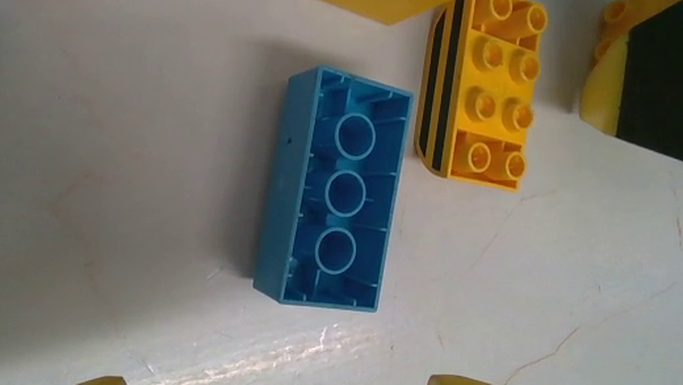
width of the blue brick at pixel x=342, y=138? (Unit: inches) Just about 1.4 inches.
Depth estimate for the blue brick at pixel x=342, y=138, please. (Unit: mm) 150 millimeters, roughly.
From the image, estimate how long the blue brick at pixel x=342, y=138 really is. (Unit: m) It measures roughly 0.064 meters.
